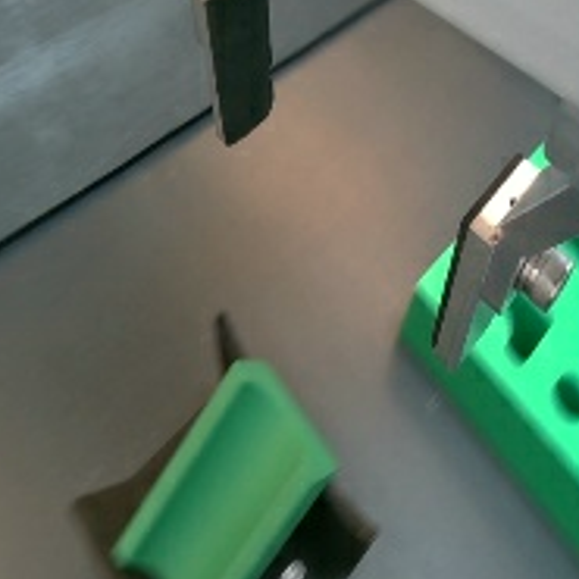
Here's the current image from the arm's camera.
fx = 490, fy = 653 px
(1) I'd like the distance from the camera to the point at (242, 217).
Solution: Around 393 mm
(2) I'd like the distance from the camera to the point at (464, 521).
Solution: Around 304 mm
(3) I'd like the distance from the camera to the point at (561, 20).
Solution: Around 69 mm
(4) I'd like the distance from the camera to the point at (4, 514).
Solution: Around 293 mm
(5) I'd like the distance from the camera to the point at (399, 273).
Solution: Around 380 mm
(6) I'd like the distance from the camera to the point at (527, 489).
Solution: Around 311 mm
